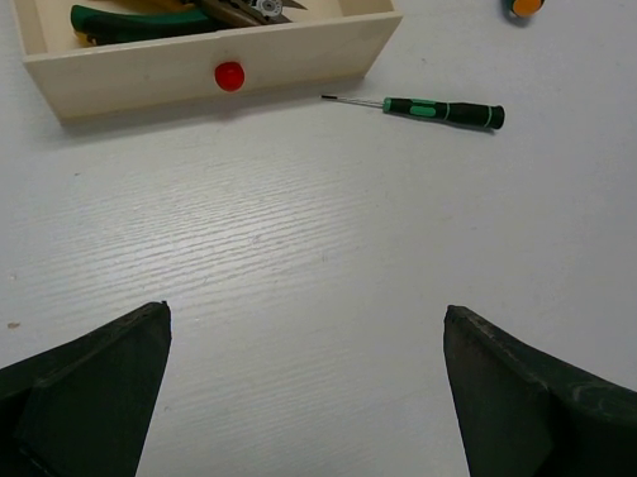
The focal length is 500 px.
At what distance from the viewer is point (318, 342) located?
336 mm

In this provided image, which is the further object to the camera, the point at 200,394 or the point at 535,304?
the point at 535,304

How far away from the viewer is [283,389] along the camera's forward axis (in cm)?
32.3

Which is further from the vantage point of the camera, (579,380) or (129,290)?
(129,290)

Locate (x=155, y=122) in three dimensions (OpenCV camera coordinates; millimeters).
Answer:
(-112, -79, 344)

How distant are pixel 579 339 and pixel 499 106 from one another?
7.69 inches

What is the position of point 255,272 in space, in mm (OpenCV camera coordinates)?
(-43, 23, 337)

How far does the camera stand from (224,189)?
1.132ft

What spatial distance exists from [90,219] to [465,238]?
0.875ft

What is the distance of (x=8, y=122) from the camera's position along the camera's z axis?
1.054 ft

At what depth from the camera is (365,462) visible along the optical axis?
1.065 ft

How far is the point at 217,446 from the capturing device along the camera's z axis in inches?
12.03

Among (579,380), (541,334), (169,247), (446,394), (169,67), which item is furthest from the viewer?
(541,334)

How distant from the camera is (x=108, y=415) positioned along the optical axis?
10.7cm

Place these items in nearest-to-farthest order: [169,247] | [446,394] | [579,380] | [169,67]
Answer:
[579,380], [169,67], [169,247], [446,394]

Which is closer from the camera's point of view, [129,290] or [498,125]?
[129,290]

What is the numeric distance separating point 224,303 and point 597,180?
33.0 centimetres

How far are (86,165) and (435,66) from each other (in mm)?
277

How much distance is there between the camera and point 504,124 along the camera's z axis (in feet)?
1.362

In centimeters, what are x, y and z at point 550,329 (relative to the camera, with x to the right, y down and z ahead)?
(18.1, 7.1, 38.1)

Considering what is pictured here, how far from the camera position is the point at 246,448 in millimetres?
309

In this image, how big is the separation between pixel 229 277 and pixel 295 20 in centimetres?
20.4

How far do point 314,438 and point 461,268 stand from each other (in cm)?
16.4
